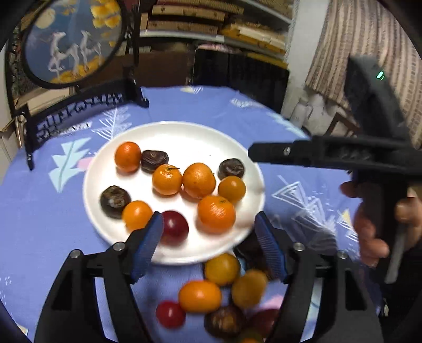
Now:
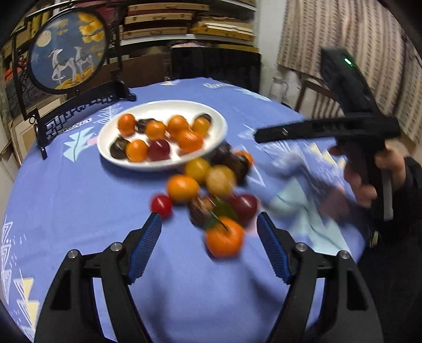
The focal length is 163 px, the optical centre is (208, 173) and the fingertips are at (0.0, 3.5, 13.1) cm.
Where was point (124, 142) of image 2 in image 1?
[120, 198]
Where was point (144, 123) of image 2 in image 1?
[152, 161]
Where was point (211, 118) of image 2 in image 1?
[243, 171]
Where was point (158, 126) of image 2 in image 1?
[170, 177]
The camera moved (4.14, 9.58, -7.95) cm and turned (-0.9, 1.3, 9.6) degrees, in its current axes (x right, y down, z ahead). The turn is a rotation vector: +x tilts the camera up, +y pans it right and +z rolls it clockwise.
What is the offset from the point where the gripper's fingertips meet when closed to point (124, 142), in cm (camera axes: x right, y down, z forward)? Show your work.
Match in image 1: (120, 198)
Lens distortion: too large to triangulate
Depth by eye ≈ 24.4 cm
Right of the camera ≈ -14.3 cm
Down from the camera ≈ -5.3 cm
Offset = (right, down, depth) - fingertips = (-14.3, -5.3, 24.4) - (0.0, 3.5, 13.1) = (-14.3, -8.8, 11.3) cm
Between the fingers? no
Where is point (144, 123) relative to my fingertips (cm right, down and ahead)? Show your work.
Match in image 1: (152, 161)
Lens distortion: too large to triangulate
Depth by eye ≈ 30.9 cm
Right of the camera ≈ -13.5 cm
Down from the camera ≈ -10.4 cm
Offset = (right, down, depth) - fingertips = (-13.5, -10.4, 30.9) - (0.0, 3.5, 13.1) = (-13.5, -13.9, 17.8) cm
Between the fingers? no
